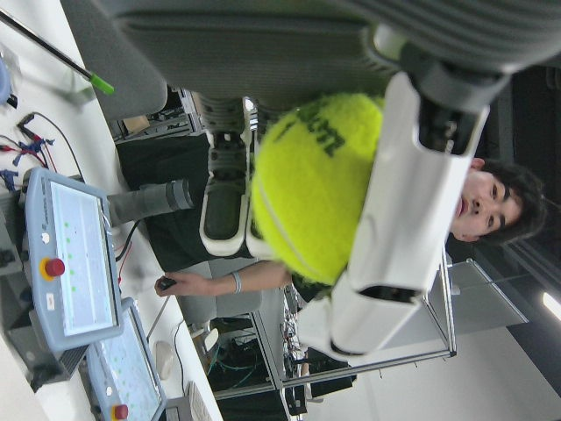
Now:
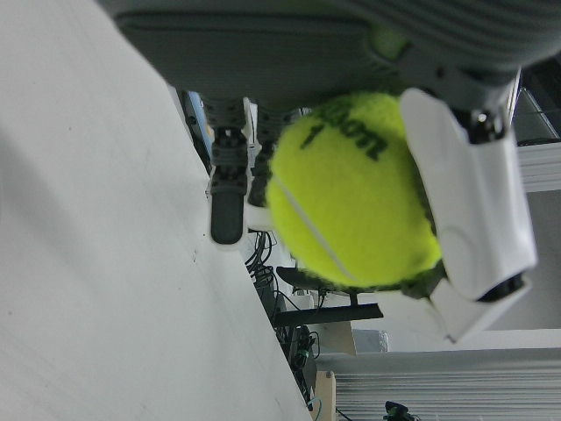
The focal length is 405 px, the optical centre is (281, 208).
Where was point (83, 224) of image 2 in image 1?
out of view
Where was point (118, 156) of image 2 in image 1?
out of view
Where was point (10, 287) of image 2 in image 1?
out of view
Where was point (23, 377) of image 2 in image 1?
out of view
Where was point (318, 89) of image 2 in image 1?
on the gripper
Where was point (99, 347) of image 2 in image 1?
out of view
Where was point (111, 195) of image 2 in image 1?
out of view
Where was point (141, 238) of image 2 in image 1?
out of view
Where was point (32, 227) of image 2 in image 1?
out of view
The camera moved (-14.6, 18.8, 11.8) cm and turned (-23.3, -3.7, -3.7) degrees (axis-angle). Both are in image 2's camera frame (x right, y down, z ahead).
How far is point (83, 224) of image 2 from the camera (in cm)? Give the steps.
In image 1: out of view, so can't triangulate
Estimated depth ≈ 37.2 cm
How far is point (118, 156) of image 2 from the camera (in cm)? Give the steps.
In image 1: out of view, so can't triangulate
Estimated depth ≈ 43.2 cm
